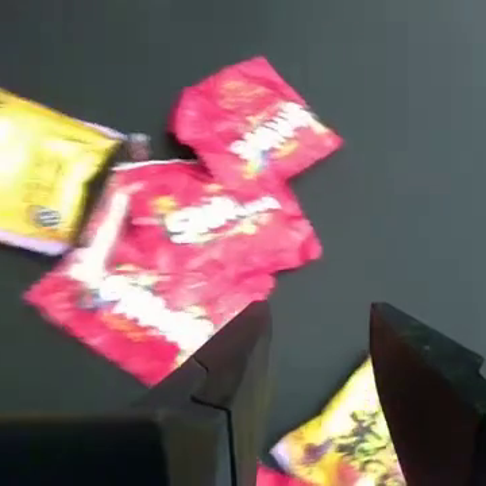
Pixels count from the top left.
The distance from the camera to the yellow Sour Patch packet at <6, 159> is 18 cm.
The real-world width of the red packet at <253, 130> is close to 7 cm.
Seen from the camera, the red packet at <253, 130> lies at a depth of 23 cm.
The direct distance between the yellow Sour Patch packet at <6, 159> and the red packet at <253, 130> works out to 11 cm.
